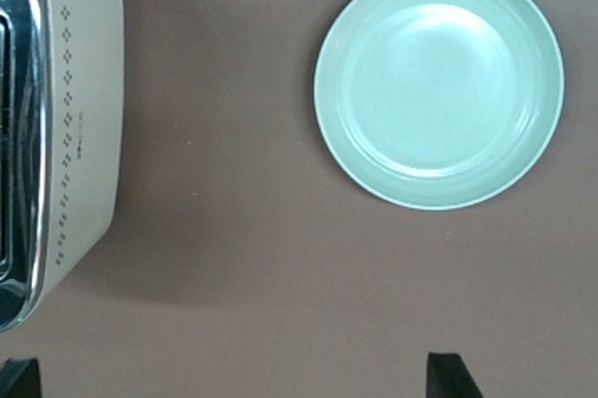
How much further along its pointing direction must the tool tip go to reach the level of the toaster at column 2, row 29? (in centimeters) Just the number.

21.0

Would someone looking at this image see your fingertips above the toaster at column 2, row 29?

no

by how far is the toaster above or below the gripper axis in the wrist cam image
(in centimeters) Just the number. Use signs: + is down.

-9.8

